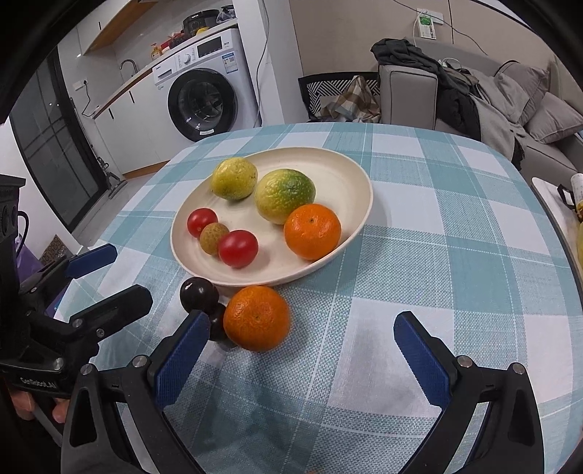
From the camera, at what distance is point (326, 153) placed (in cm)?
23.8

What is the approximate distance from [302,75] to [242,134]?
1.210m

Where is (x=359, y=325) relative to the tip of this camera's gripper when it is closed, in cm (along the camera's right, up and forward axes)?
(3.7, -1.1, 1.0)

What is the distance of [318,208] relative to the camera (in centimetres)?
15.8

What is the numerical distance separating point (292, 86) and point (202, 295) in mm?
1363

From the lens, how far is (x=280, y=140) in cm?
35.0

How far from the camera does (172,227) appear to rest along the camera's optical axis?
195 mm

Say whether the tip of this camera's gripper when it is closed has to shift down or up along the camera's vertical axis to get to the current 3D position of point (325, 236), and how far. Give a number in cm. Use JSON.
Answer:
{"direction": "up", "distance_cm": 4.8}

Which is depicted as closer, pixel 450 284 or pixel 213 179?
pixel 450 284

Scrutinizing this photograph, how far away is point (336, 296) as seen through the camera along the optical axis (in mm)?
155

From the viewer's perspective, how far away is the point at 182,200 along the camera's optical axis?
0.282m

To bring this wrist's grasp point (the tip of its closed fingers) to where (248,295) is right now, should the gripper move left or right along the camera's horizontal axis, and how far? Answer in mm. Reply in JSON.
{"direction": "left", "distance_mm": 32}

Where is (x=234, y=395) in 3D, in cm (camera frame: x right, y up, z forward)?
(-4.4, -9.3, 11.9)

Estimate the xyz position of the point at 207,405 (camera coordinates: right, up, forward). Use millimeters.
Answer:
(-63, -102, 115)

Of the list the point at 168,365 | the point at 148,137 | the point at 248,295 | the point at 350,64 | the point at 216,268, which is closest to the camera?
the point at 168,365

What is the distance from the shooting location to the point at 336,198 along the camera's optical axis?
0.701ft

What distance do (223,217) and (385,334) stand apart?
0.192m

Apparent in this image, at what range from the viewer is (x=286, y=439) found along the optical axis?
9.7cm

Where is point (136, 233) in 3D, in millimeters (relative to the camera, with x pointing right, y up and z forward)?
(-238, 28, 257)

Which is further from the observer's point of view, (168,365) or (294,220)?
(294,220)

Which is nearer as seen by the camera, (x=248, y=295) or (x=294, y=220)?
(x=248, y=295)

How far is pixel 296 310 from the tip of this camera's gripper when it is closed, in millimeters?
25

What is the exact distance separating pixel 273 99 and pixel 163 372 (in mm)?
1202

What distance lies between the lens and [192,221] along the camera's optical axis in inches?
7.65

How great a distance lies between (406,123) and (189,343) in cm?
91.6

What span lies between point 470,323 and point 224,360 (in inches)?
6.89

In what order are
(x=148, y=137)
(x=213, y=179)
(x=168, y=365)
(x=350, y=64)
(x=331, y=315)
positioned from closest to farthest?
(x=168, y=365) < (x=331, y=315) < (x=213, y=179) < (x=350, y=64) < (x=148, y=137)
